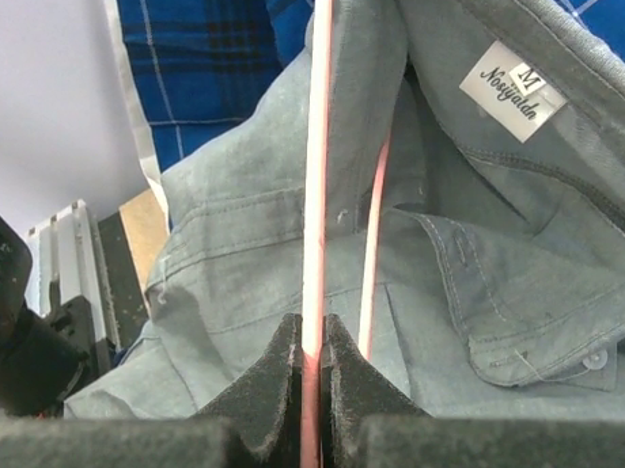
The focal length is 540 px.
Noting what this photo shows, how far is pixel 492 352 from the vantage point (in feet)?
0.801

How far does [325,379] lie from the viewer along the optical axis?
97 mm

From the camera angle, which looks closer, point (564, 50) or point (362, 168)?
point (564, 50)

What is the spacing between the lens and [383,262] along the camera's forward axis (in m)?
0.280

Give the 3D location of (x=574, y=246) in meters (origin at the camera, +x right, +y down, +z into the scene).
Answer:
(0.121, 0.006, 0.246)

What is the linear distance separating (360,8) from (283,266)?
144 millimetres

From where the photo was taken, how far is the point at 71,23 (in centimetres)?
55.5

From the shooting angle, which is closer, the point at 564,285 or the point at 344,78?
the point at 344,78

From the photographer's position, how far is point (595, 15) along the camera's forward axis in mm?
326

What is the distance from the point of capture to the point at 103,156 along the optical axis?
631 mm

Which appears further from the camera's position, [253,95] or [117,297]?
[117,297]

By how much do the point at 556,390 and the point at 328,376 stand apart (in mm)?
177

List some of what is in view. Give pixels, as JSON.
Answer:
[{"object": "hanger", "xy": [315, 140]}]

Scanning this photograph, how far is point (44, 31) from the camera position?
0.549 meters

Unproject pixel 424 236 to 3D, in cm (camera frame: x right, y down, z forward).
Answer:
(5.9, 0.2, 28.1)

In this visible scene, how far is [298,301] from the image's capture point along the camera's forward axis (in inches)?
11.21

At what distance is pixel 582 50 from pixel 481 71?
44 millimetres

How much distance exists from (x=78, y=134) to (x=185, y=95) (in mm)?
248
